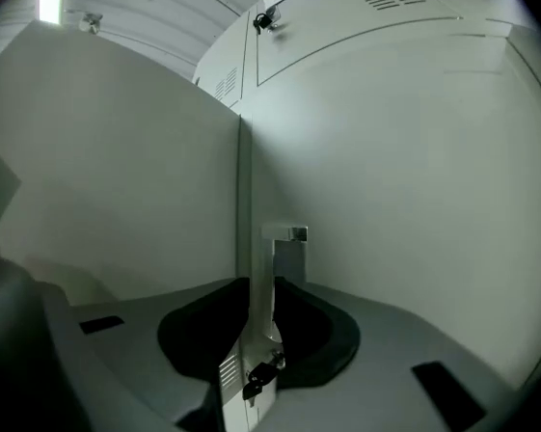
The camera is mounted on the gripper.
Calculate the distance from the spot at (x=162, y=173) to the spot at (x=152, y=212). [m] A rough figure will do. roughly 0.03 m
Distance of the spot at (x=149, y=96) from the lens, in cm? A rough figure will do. roughly 7 cm
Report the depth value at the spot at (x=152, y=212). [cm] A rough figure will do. roughly 9 cm
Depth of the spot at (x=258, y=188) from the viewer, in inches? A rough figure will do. roughly 5 in
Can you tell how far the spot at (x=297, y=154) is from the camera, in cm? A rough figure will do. roughly 11 cm
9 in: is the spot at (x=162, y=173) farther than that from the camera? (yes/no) no
